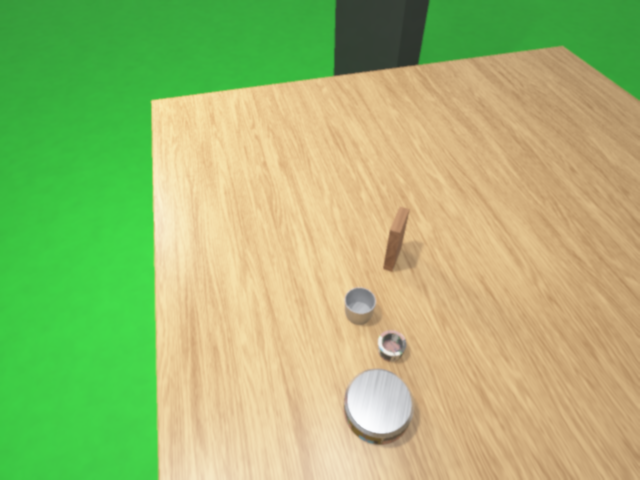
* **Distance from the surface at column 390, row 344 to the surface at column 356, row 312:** 6.7cm
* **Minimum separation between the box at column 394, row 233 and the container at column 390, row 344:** 12.0cm
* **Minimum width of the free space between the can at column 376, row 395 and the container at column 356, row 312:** 7.9cm
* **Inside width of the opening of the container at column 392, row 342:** 3.0cm
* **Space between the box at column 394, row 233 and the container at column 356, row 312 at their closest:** 7.3cm
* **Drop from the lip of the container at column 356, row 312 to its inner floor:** 3.3cm
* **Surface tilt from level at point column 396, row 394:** 0 deg
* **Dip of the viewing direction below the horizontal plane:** 48 deg
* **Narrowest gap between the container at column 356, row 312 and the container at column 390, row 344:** 3.2cm
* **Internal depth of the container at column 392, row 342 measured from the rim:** 2.1cm
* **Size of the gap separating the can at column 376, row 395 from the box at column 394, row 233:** 18.3cm
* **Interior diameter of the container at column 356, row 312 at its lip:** 4.2cm
